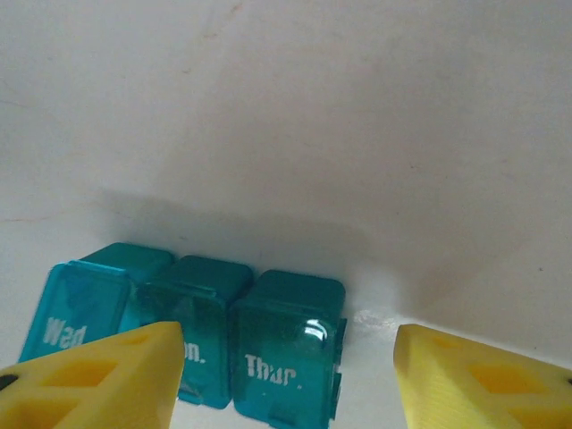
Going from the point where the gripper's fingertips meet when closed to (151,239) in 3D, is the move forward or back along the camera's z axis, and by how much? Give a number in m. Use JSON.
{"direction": "forward", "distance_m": 0.026}

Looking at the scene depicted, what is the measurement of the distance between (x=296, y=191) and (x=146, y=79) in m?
0.055

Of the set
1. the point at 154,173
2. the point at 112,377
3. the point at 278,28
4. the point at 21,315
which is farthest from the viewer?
the point at 21,315

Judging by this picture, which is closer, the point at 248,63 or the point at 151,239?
the point at 248,63

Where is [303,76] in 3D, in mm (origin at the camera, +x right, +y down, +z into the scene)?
(5, -35, 90)

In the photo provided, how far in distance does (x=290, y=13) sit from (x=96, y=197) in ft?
0.286

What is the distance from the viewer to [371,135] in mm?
89

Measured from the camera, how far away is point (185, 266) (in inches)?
4.19

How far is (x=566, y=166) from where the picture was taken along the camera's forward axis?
3.09 inches

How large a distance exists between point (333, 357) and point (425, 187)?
0.161ft

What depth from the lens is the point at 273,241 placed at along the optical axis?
0.106m

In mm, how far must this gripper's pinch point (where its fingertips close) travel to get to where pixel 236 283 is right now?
21

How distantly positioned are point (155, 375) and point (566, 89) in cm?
10.9

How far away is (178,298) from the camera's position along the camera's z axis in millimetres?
94

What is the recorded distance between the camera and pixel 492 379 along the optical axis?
7.1cm

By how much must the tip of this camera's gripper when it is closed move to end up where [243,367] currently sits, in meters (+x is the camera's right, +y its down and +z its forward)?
(-0.012, 0.008, 0.001)

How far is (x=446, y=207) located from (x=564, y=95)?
0.110ft

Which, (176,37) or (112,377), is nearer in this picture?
(112,377)

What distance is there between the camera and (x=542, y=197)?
82mm

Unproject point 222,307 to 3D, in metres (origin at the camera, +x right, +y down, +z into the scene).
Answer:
(-0.016, 0.024, 0.091)

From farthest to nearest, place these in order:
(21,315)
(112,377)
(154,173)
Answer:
1. (21,315)
2. (154,173)
3. (112,377)

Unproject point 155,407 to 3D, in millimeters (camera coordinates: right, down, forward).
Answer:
(-29, 43, 78)

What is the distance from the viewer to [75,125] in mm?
115

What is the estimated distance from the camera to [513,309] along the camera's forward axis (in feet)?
0.298

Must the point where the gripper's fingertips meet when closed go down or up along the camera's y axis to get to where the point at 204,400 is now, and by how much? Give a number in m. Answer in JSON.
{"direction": "down", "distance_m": 0.020}

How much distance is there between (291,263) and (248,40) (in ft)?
0.207

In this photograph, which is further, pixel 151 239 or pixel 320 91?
pixel 151 239
